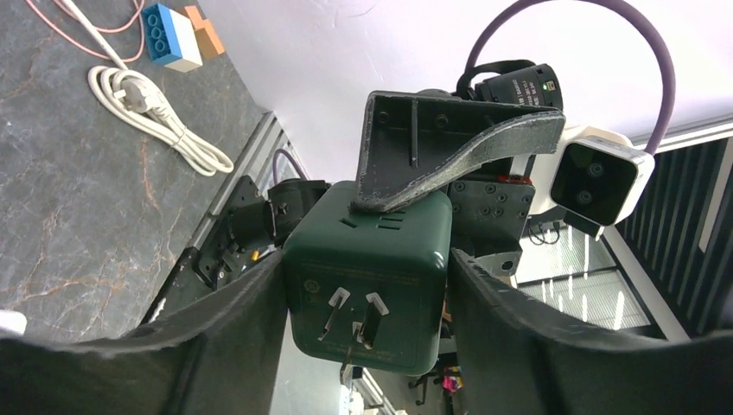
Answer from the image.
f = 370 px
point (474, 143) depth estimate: 16.8 cm.
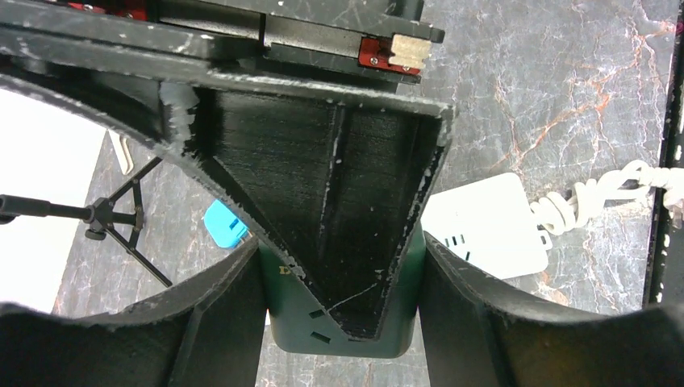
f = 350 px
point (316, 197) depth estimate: 8.4 cm.
